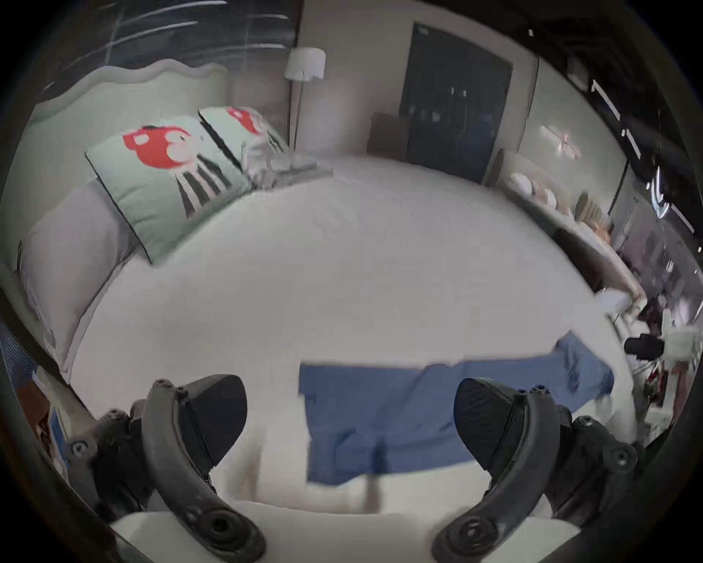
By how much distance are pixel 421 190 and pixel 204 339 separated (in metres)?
0.873

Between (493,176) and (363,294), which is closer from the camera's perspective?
(363,294)

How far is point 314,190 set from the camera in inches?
24.40

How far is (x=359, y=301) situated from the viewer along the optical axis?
12.59 inches

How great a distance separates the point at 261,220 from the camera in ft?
1.507

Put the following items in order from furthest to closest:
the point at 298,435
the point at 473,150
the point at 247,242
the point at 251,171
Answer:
the point at 473,150, the point at 251,171, the point at 247,242, the point at 298,435

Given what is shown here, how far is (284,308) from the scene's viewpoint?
293 millimetres

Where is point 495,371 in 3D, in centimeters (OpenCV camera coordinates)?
(21.7, 13.6, 24.8)

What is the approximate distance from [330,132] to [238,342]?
272.5 centimetres

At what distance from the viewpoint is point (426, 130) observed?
212.7 centimetres

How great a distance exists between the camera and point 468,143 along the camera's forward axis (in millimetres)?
2154

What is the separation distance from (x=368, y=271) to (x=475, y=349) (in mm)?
225

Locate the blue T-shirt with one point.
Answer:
(380,416)

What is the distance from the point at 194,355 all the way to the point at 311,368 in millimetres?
159

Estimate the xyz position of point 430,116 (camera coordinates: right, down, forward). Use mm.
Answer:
(1006, -2102, 1985)

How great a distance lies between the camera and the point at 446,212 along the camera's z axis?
650 mm

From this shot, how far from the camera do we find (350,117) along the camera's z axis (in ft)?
6.683

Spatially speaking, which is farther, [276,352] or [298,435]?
[276,352]
